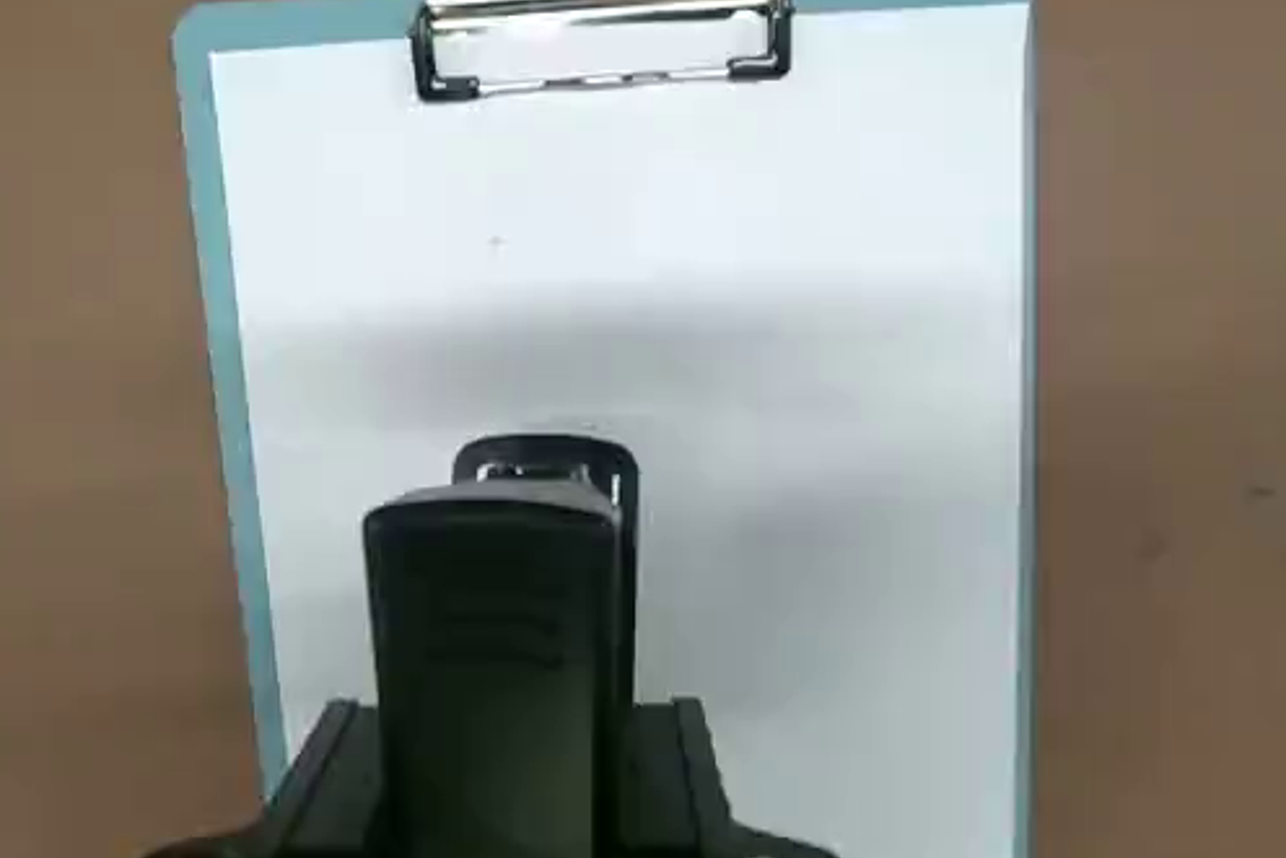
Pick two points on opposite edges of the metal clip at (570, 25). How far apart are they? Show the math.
Real size ≈ 9.6 cm
Edges: (410, 36), (793, 11)
Apparent size = sqrt((793 - 410)^2 + (36 - 11)^2) = 384 px
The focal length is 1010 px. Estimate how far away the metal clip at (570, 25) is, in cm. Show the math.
Depth = focal length * real size / apparent size = 1010 * 9.6 / 384 = 25.2 cm
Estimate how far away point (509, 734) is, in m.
0.124
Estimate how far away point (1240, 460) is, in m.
0.277
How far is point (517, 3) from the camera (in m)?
0.251
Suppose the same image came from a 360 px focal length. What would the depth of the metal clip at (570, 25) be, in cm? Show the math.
Depth = focal length * real size / apparent size = 360 * 9.6 / 384 = 9.0 cm
